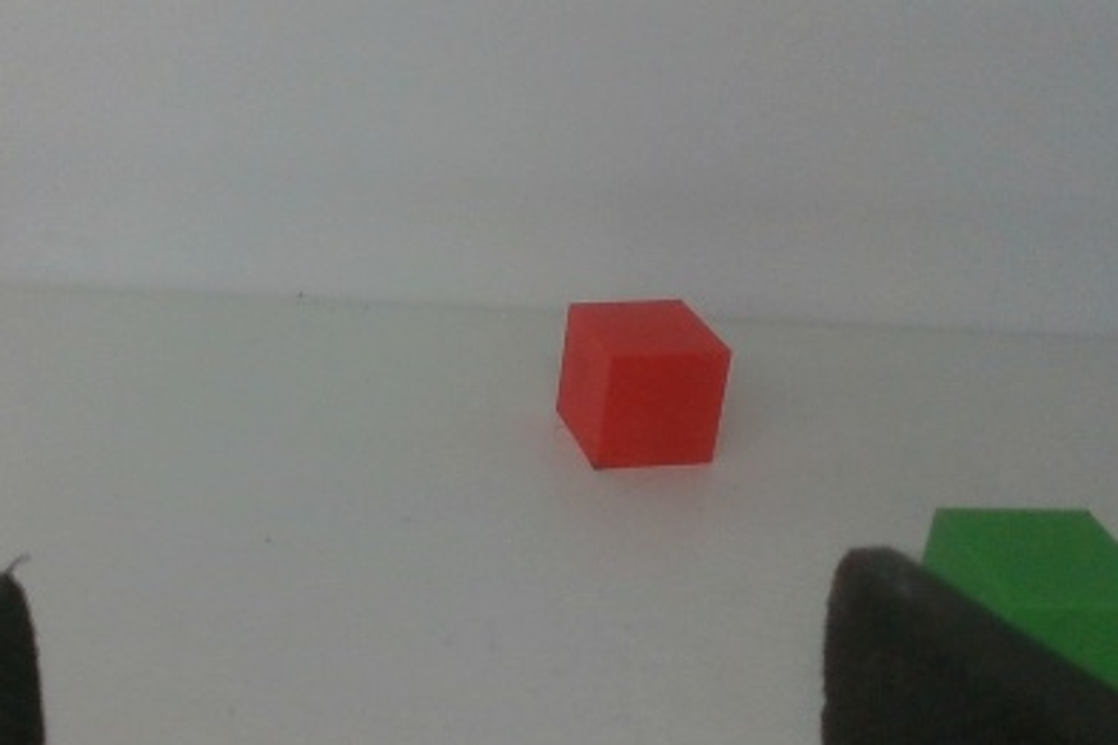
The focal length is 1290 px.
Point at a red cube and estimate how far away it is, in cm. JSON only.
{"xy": [645, 372], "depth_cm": 51.1}
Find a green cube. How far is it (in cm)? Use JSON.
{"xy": [1036, 563], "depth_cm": 39.6}
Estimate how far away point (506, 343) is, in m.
0.636
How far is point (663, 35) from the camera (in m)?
0.613
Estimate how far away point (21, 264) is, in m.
0.659
